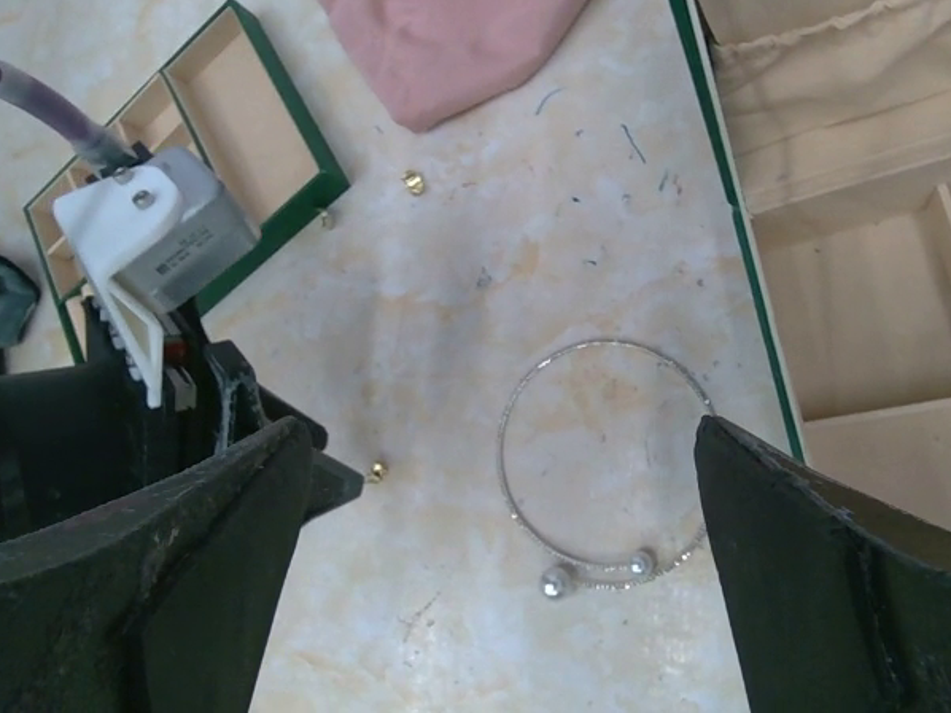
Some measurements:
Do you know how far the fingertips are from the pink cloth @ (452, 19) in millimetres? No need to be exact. 304 millimetres
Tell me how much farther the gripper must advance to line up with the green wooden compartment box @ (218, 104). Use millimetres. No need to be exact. 327 millimetres
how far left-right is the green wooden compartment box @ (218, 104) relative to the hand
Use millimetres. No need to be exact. 194 millimetres left
